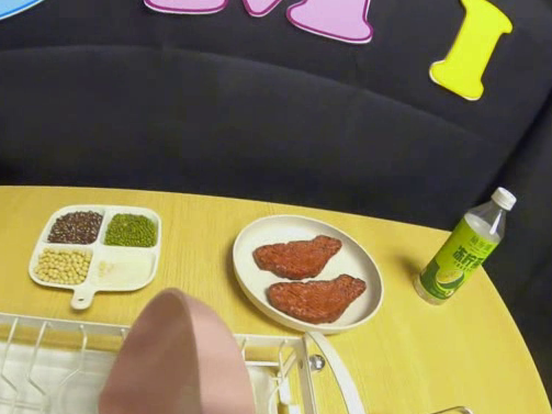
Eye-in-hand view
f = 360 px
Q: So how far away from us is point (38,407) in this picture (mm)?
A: 208 millimetres
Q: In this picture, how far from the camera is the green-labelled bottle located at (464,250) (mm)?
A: 438 millimetres
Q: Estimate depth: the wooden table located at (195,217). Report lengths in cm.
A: 51.2 centimetres
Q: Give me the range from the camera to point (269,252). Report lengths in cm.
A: 46.4 centimetres
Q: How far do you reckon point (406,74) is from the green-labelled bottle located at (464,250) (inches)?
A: 14.8 inches
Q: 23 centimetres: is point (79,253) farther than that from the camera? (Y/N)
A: Y
